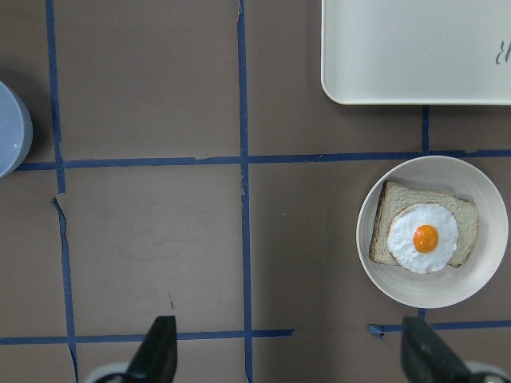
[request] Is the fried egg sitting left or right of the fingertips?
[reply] right
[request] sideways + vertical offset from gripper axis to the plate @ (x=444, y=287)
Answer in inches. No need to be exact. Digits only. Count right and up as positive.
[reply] [9, -4]
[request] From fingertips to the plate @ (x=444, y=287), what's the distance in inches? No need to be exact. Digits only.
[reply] 16
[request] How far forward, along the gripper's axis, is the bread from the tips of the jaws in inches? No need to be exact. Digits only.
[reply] 13
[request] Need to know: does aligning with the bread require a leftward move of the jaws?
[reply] Nope
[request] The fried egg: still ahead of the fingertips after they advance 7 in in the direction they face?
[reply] Yep
